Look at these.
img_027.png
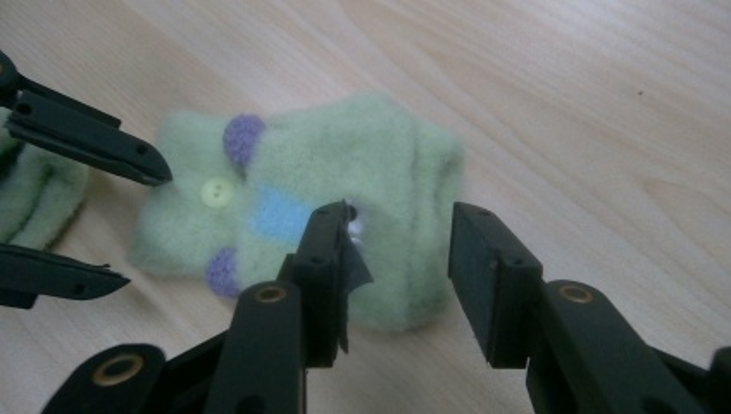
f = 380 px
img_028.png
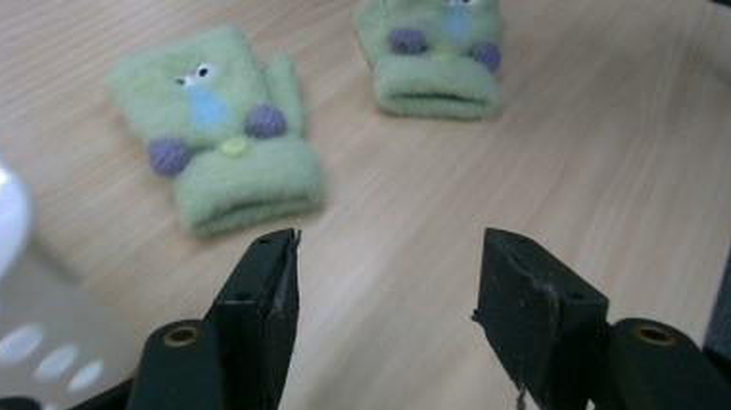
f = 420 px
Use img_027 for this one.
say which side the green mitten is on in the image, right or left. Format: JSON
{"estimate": "left"}

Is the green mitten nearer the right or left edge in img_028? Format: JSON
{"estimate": "left"}

